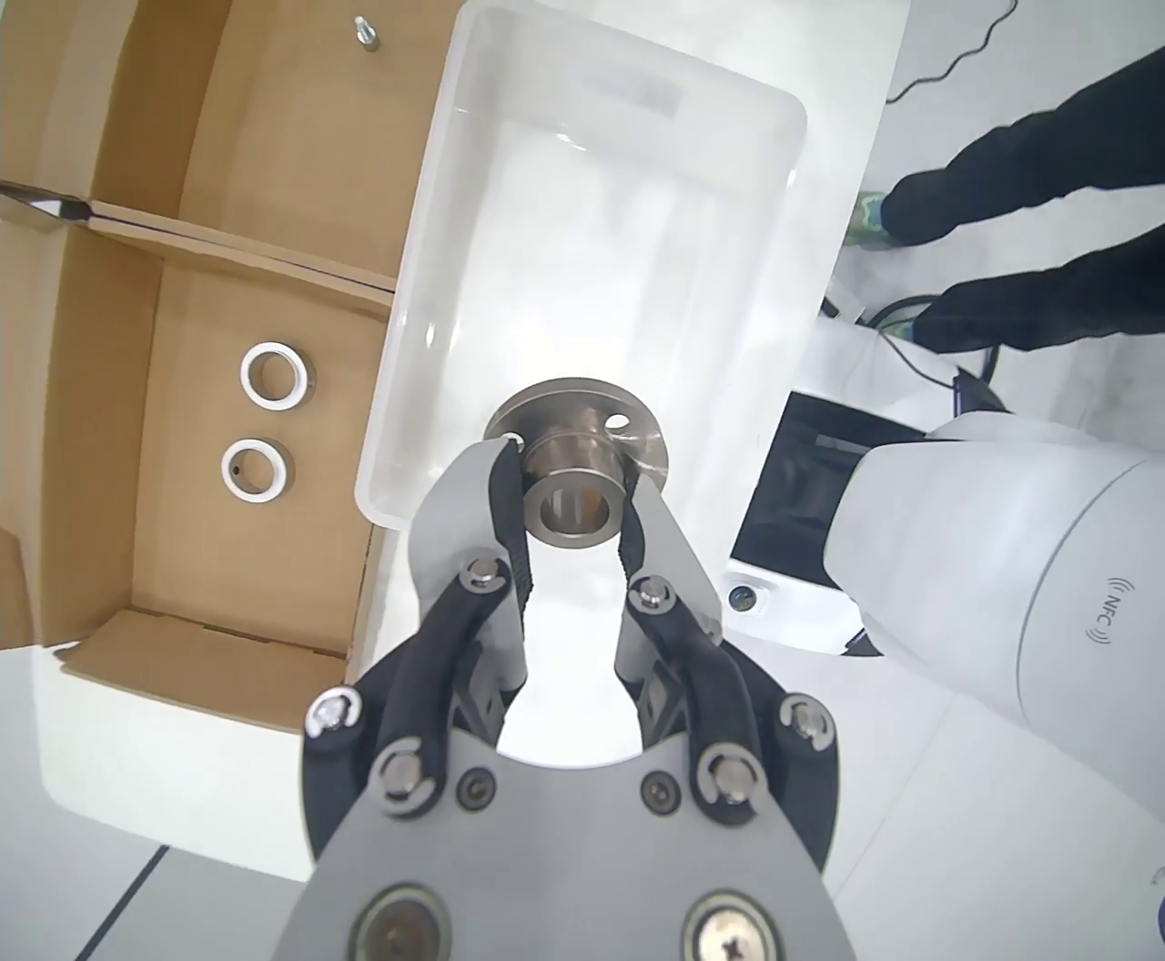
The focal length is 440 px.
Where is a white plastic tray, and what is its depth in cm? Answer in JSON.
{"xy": [426, 271], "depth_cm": 25.5}
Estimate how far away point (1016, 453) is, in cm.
27.7
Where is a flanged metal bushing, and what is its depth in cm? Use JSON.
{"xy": [584, 434], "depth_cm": 11.9}
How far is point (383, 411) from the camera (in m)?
0.25
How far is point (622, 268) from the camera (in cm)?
32.7
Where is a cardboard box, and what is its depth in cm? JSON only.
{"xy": [108, 271], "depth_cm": 27.1}
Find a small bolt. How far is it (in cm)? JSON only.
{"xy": [368, 31], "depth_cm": 27.4}
